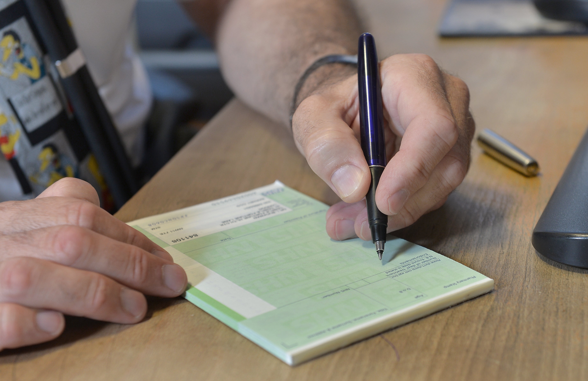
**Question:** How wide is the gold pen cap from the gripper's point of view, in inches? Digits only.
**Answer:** 0.5

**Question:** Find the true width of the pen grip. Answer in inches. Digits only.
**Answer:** 0.4

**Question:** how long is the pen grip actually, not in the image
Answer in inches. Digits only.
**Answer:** 1.4

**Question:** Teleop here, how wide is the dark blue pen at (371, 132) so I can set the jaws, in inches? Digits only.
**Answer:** 0.4

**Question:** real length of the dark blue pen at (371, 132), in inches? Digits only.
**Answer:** 4.5

